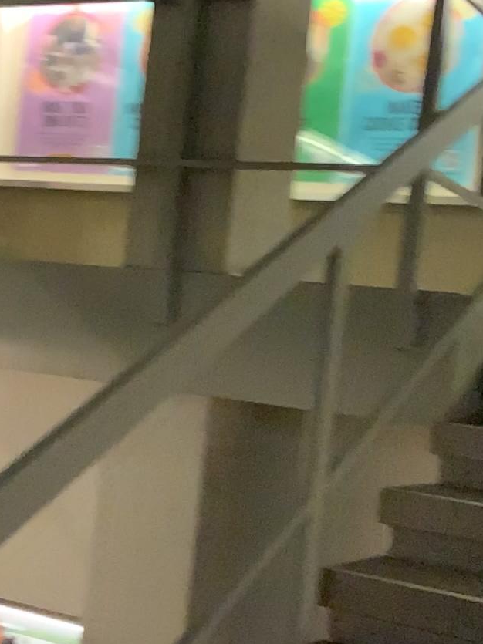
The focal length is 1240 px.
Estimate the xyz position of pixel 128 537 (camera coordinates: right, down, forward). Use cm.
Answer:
(-34, 66, 375)

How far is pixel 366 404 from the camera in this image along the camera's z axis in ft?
10.8

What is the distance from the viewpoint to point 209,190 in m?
3.76

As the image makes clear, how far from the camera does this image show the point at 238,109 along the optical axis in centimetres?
372

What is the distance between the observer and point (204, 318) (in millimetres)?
2121

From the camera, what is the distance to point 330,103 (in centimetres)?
383

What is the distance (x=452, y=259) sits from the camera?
11.5 feet

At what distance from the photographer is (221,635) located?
146 inches

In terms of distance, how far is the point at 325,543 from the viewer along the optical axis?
12.1 feet

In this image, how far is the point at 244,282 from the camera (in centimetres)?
227
